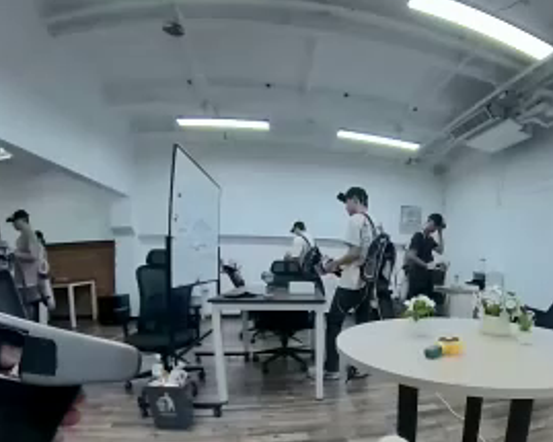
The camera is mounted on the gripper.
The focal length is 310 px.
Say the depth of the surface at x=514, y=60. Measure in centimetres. 293.9 cm
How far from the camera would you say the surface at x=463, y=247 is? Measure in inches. 190.4 in
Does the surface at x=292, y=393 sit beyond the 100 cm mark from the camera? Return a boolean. true
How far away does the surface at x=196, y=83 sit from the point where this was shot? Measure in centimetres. 480.2 cm
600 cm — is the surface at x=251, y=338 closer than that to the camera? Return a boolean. true
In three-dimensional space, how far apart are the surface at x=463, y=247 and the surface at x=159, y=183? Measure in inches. 214.6 in
